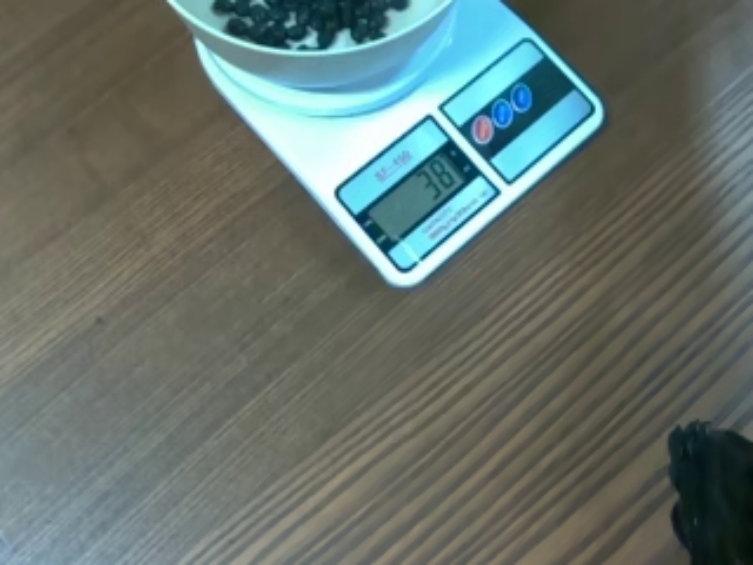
What's the lateral misalignment of the display relative to the jaws? Right: 2.0 in
Looking at this photo, what's the depth of the display? 15.4 in
